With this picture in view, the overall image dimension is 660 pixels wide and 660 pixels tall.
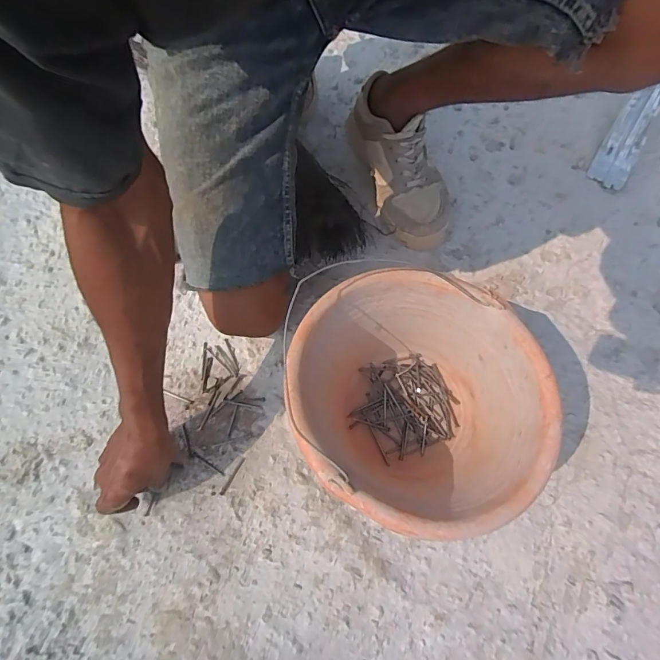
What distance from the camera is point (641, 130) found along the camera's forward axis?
651 mm

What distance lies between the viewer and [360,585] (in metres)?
0.501

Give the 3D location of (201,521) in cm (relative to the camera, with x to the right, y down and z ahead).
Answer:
(-15.9, 23.8, 52.6)

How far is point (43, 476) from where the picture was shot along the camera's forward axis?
1.768ft

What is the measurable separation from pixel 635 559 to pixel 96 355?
2.427 ft

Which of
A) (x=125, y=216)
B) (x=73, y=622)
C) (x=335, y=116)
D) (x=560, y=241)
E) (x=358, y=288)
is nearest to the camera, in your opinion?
(x=125, y=216)

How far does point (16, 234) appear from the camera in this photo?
0.668 meters

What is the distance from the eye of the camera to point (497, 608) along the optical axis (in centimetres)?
49.5

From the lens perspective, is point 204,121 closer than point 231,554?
Yes

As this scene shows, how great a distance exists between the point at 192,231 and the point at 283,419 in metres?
0.266

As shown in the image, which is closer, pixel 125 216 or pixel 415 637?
pixel 125 216

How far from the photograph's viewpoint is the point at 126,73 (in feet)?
0.816

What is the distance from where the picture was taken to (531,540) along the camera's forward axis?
51.8 centimetres

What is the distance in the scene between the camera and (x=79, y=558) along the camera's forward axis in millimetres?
512

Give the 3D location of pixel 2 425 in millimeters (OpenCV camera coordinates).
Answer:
(-435, 127, 563)

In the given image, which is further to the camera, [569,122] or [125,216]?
[569,122]

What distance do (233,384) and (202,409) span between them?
52mm

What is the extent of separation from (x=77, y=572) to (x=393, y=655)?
38.4 cm

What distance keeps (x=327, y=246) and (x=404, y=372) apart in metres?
0.210

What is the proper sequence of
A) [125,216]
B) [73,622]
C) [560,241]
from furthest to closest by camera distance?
[560,241]
[73,622]
[125,216]

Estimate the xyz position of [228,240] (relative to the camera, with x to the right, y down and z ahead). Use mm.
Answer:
(-114, -101, 480)

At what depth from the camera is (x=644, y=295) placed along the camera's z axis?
0.616 metres

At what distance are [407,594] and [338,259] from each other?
438 millimetres
